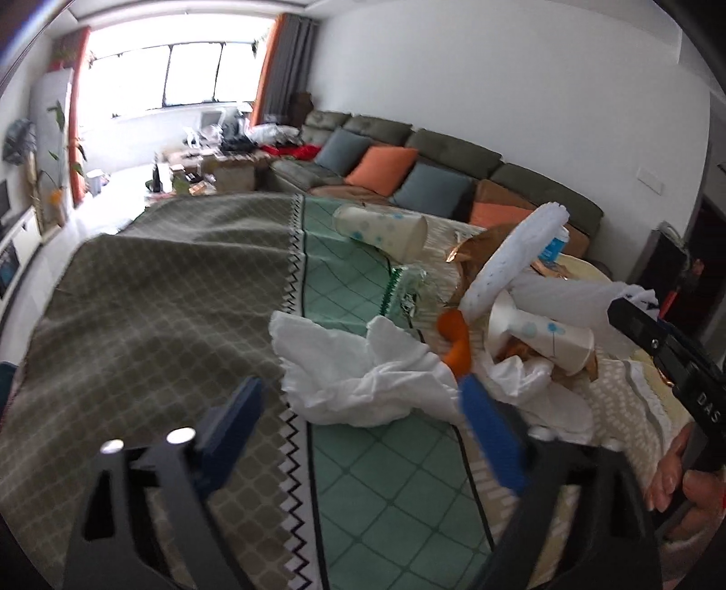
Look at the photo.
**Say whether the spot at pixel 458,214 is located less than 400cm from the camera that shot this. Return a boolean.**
True

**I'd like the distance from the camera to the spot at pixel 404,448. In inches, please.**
Around 5.2in.

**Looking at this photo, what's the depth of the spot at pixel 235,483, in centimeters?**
Around 9.6cm.

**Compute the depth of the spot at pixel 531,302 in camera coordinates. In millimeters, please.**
Around 161mm.

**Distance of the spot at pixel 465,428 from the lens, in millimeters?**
Around 146mm.

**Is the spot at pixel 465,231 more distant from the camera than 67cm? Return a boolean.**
False

